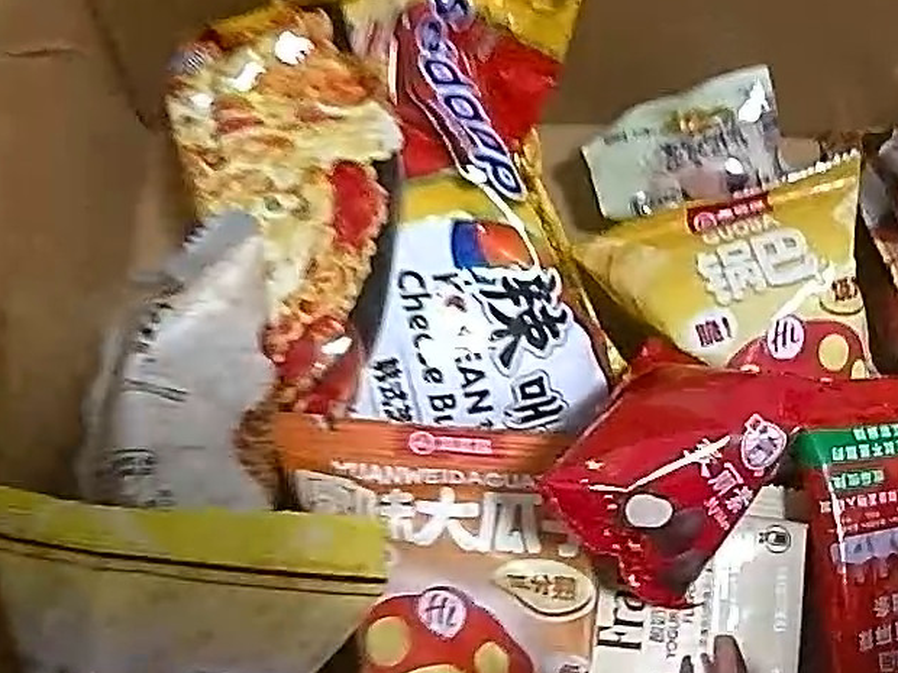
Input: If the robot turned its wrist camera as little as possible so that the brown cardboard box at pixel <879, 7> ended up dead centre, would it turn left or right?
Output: right
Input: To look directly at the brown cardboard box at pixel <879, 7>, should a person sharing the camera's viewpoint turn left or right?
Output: right
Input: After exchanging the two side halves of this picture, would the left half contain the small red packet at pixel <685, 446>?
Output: yes
